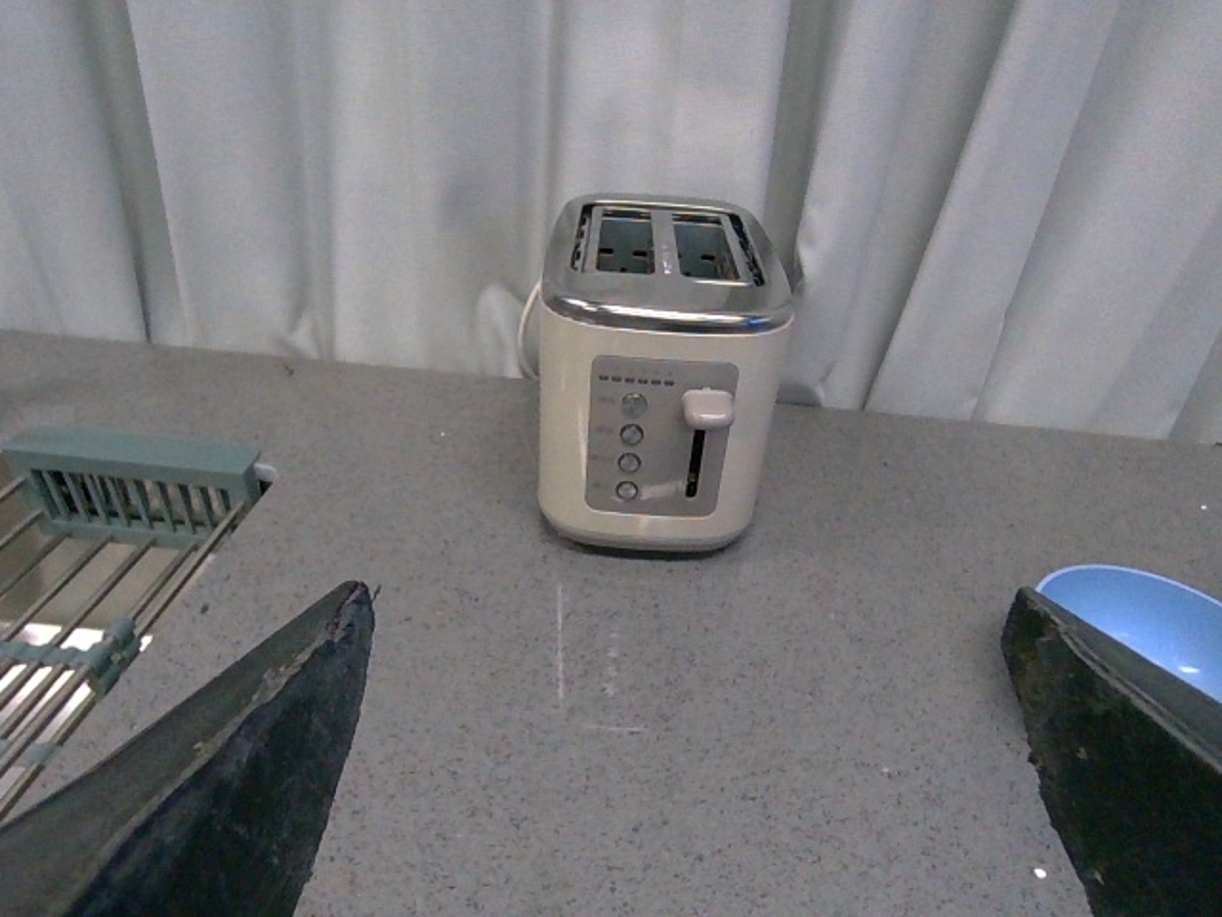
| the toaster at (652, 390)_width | 14 centimetres |
